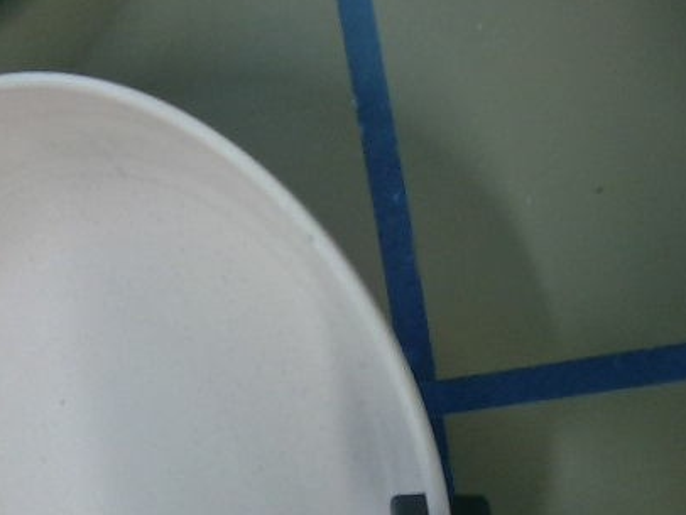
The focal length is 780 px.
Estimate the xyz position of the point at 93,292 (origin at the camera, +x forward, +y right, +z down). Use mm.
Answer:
(200, -63, 9)

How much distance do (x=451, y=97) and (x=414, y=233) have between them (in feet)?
0.14

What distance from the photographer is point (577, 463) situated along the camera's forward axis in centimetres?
22.6

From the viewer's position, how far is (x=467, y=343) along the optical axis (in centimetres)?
23.3

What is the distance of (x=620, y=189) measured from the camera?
8.76 inches

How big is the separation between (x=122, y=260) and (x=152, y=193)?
0.02 m

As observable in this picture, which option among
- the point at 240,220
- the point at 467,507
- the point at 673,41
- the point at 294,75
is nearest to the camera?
the point at 467,507

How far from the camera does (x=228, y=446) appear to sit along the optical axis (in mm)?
192

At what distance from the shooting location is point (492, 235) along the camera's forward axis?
231 mm

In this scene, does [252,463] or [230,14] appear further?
[230,14]

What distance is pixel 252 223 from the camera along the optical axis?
7.06 inches

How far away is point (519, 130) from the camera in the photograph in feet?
0.75

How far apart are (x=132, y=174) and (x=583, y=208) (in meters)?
0.12

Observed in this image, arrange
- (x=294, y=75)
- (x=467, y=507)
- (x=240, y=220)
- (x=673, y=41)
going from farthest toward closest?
(x=294, y=75)
(x=673, y=41)
(x=240, y=220)
(x=467, y=507)

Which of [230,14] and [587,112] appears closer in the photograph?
[587,112]

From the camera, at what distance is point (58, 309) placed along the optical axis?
0.673 feet

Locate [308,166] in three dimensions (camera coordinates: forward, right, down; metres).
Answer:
(0.242, -0.011, -0.028)

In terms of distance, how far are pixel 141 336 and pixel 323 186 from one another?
75mm

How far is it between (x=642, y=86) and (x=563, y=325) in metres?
0.07

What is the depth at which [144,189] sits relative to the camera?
0.19m

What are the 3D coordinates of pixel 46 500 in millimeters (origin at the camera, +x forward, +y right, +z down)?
(211, -79, 65)

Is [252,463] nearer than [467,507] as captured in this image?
No

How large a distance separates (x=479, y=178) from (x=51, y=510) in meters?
0.15
